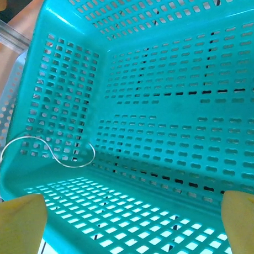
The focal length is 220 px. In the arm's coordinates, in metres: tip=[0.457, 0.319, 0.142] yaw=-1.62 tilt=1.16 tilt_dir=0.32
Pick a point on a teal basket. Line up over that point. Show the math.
Teal basket: at (183, 99)
Going straight down, the gripper lands at: (220, 226)
Offset right in the picture ≈ -0.016 m
Offset up in the picture ≈ 0.132 m
Picture right, in the arm's axes = (cos(yaw), sin(yaw)) = (cos(-1.62), sin(-1.62)) = (-0.049, -0.999)
Picture up, in the arm's axes = (-sin(yaw), cos(yaw)) = (0.999, -0.049)
Move = offset right * picture right + offset up * picture up = -0.016 * (-0.049, -0.999) + 0.132 * (0.999, -0.049) = (0.133, 0.010) m
Goal = tip + move = (0.457, 0.319) + (0.133, 0.010) = (0.590, 0.329) m
Length of the move = sqrt(0.133^2 + 0.010^2) = 0.133 m
Lined up already (within 0.02 m)? 0.133 >= 0.02, so no
